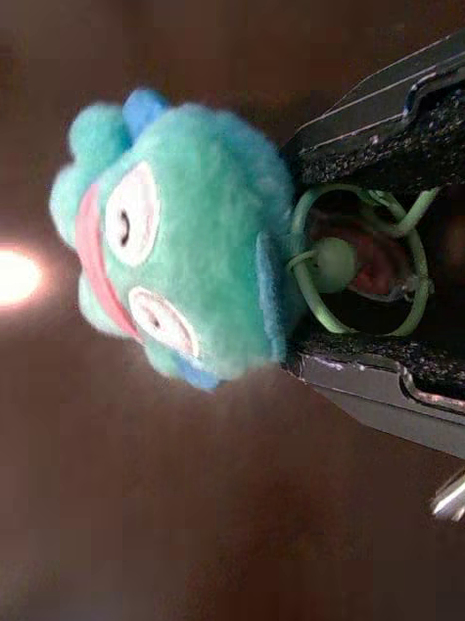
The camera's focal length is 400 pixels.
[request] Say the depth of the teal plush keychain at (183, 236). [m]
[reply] 0.079 m
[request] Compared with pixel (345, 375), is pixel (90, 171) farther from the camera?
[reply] yes
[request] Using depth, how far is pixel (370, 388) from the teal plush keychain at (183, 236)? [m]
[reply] 0.045 m
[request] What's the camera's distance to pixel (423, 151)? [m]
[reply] 0.066 m
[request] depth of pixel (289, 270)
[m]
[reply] 0.083 m
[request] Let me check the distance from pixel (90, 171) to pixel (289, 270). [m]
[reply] 0.065 m
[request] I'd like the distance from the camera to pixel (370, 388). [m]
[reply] 0.072 m
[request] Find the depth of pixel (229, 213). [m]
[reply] 0.078 m
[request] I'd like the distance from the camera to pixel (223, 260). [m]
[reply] 0.078 m
